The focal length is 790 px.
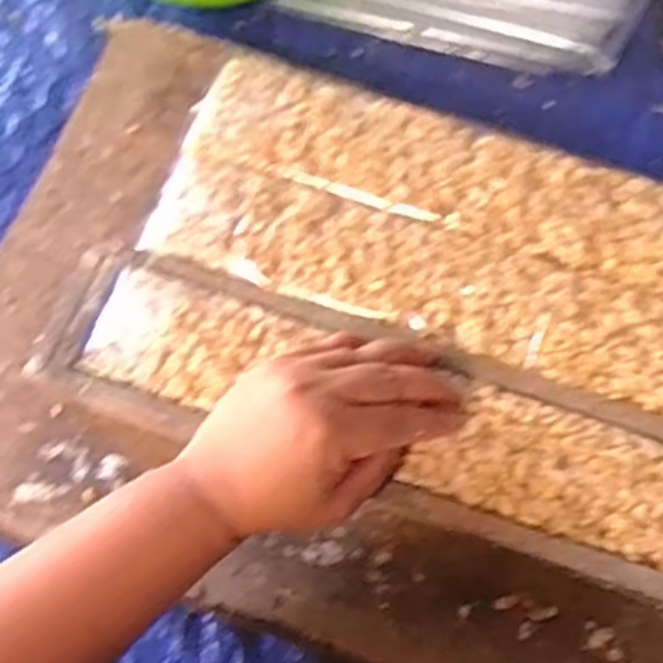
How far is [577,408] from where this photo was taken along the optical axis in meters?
0.387

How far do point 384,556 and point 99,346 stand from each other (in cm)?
18.7

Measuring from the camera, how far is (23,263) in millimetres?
511

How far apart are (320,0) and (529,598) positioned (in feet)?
1.343

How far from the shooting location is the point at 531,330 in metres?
0.404

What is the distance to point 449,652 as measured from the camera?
38.4 cm

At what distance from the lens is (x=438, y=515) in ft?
1.223

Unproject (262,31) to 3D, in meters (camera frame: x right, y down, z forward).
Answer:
(-0.039, -0.195, 0.572)

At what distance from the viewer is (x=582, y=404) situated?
388mm

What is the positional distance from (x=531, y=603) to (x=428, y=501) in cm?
8.0

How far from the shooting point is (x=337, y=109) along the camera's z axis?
46.9 cm

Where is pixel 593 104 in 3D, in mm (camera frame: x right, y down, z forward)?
(172, -144, 509)

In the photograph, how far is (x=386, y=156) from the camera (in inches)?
17.91

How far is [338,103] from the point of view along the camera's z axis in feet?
1.542

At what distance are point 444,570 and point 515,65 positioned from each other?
0.329 m

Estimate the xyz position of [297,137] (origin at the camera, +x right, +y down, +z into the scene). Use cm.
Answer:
(-1.4, -10.5, 46.7)

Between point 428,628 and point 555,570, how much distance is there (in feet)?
0.239
